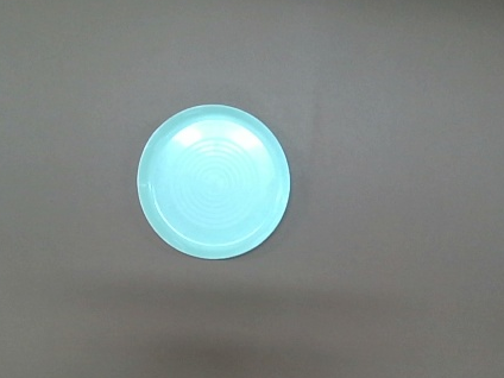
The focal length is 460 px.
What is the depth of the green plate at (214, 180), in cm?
56.8
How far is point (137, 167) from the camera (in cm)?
57.6
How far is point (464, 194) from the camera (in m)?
0.574
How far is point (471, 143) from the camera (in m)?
0.565
